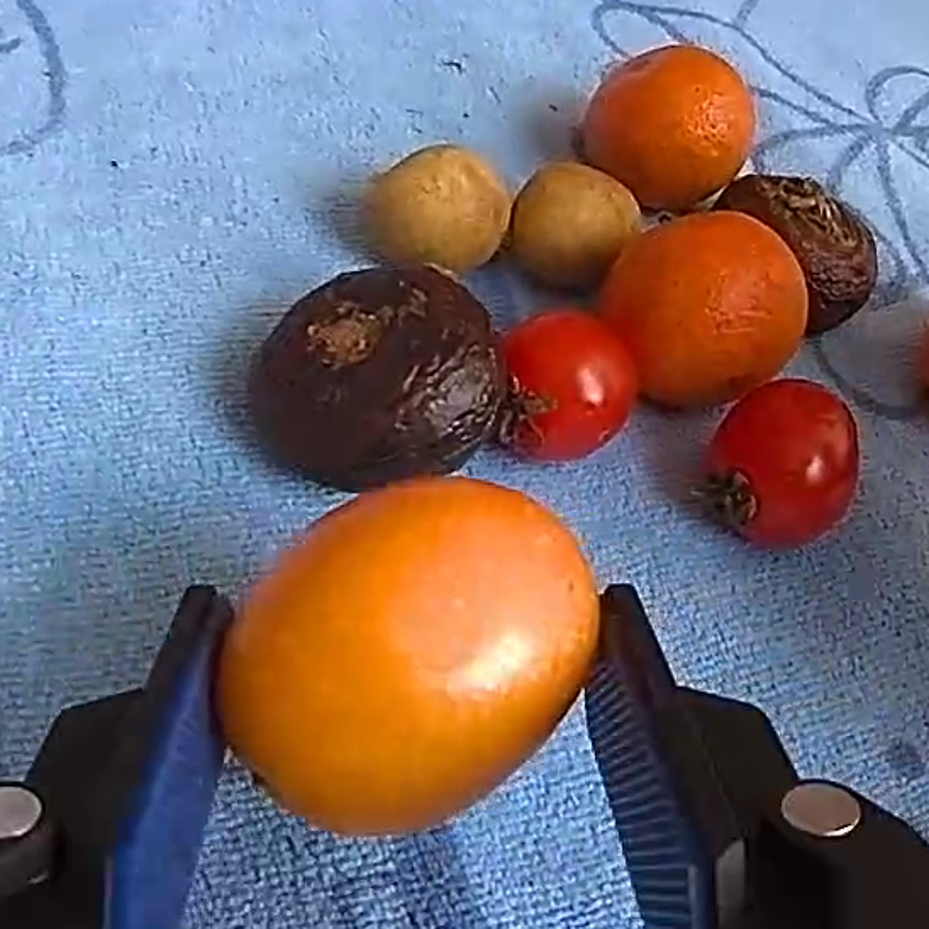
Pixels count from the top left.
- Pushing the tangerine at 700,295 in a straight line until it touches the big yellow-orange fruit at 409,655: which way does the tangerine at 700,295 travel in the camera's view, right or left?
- Left
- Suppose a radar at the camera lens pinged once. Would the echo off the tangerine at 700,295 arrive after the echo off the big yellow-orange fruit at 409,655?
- Yes
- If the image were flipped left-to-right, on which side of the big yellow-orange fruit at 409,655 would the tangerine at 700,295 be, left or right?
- Left
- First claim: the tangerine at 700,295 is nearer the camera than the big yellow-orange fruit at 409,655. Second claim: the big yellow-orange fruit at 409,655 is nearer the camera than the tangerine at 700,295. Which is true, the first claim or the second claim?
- The second claim
